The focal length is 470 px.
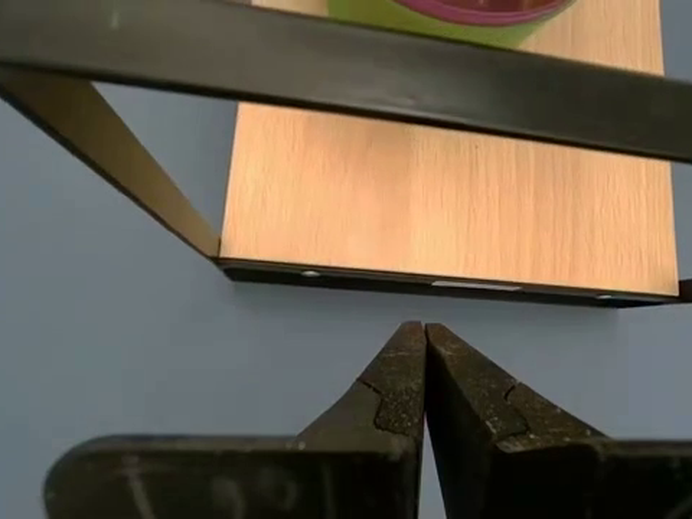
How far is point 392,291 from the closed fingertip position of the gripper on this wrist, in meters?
0.136

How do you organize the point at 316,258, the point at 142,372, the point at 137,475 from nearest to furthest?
the point at 137,475, the point at 316,258, the point at 142,372

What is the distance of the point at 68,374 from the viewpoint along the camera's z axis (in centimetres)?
21.8

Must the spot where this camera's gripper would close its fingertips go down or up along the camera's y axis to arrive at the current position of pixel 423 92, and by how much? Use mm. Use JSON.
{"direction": "up", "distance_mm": 39}

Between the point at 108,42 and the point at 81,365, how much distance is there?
0.207 metres

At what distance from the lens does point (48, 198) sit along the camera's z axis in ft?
0.761

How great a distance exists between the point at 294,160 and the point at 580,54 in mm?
148

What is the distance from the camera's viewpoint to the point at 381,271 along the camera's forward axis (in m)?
0.194

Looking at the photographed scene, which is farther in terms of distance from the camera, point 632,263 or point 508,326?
point 508,326

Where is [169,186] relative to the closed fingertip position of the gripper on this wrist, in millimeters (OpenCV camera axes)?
(-60, -37, 8)

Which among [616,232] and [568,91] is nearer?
[568,91]

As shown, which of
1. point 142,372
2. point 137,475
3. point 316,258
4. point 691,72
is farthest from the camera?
point 691,72

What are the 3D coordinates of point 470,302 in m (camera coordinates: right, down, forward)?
(0.067, 0.023, 0.248)

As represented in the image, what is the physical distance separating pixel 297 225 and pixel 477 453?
14.2cm

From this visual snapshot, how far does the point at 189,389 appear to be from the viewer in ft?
0.732

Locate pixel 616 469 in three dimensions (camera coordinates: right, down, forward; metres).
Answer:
(0.020, 0.016, 0.033)

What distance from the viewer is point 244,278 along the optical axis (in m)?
0.231

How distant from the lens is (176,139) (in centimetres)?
24.5

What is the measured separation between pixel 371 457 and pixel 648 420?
0.283 meters

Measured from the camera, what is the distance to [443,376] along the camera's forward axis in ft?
0.255

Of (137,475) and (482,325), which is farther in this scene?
(482,325)

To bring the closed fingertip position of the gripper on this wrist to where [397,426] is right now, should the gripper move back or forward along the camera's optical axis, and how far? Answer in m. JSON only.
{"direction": "back", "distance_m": 0.047}

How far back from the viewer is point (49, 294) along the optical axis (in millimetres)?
223

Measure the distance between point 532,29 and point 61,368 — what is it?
24.6 centimetres

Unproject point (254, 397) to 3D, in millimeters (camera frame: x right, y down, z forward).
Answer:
(-43, 66, 226)

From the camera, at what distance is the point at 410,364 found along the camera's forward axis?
8.0 centimetres

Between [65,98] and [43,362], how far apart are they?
0.191 metres
